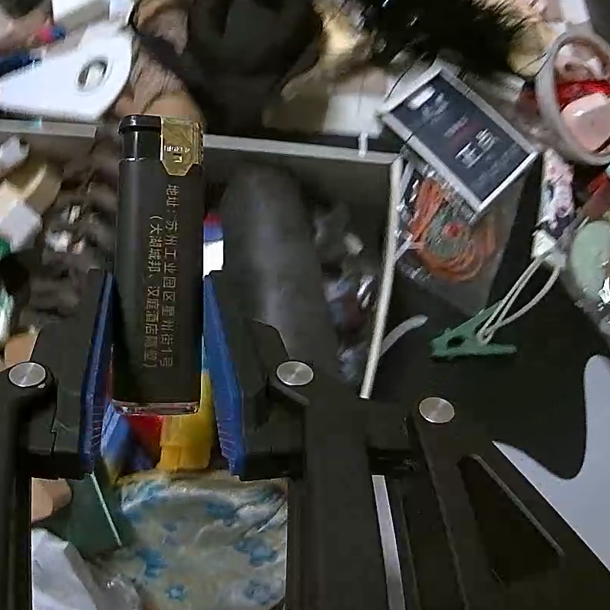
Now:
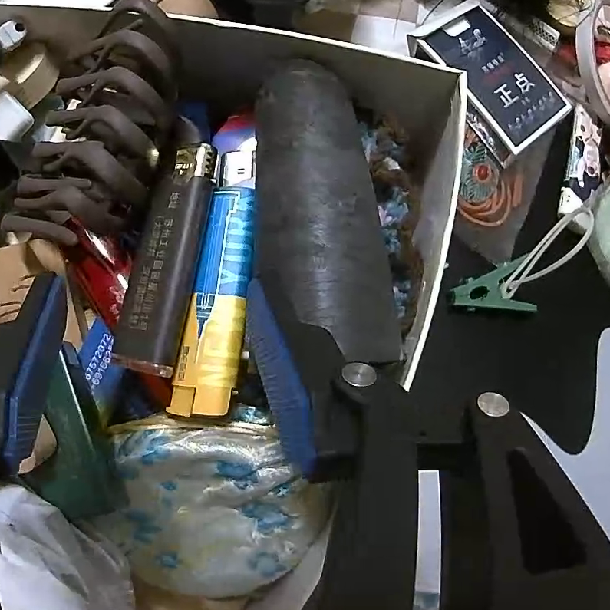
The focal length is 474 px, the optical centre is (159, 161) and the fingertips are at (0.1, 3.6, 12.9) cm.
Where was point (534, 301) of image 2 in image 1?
[513, 343]
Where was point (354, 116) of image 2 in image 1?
[302, 210]
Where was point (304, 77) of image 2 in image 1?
[253, 182]
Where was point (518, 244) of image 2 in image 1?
[493, 291]
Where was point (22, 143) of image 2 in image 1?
[33, 247]
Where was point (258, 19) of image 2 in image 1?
[230, 121]
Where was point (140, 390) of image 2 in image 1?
[143, 447]
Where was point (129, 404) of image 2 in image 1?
[135, 459]
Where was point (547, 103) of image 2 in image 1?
[511, 155]
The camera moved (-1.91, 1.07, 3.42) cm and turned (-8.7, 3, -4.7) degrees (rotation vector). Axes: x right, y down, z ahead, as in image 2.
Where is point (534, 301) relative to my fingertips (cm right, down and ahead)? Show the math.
Same point in image 1: (513, 343)
Lens distortion: too large to triangulate
Estimated depth ≈ 18.2 cm
Right of the camera ≈ 19.6 cm
Down from the camera ≈ 7.4 cm
From the fingertips = (right, down, depth) - fingertips = (19.6, 7.4, 18.2) - (0.1, 3.6, 12.9) = (19.5, 3.8, 5.3) cm
Between the fingers? no
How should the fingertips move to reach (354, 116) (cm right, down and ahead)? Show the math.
Same point in image 1: (302, 210)
Lens distortion: too large to triangulate
Estimated depth ≈ 14.8 cm
Right of the camera ≈ 6.5 cm
Down from the camera ≈ -1.5 cm
From the fingertips = (right, down, depth) - fingertips = (6.5, -1.5, 14.8) - (0.1, 3.6, 12.9) = (6.4, -5.1, 1.9) cm
Between the fingers? no
